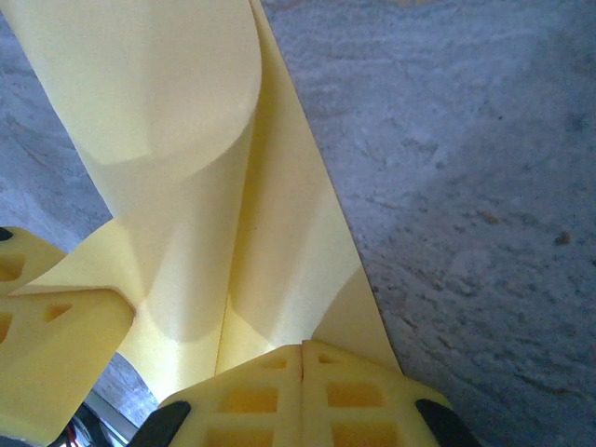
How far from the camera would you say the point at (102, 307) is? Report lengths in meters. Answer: 0.10
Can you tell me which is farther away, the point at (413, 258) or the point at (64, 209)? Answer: point at (64, 209)
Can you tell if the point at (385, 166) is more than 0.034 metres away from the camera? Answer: Yep.
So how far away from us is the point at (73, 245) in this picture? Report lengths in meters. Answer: 0.18
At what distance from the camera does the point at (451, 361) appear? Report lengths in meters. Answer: 0.07
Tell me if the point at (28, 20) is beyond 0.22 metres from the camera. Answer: Nope.
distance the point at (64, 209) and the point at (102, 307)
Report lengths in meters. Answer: 0.10
